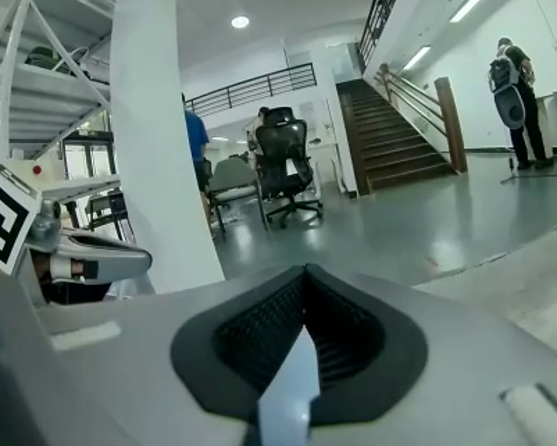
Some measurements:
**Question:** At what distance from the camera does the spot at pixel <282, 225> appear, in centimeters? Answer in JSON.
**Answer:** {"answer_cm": 206.2}

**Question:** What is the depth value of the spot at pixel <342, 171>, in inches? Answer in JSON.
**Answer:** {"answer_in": 107.4}

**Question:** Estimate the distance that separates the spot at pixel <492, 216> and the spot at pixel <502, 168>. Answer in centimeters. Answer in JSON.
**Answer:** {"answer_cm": 140.3}

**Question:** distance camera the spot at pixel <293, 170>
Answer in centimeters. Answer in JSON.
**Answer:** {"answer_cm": 194.7}

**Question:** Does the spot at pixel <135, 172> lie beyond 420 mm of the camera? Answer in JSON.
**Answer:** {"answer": true}

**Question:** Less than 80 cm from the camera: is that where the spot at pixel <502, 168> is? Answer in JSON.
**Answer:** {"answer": false}

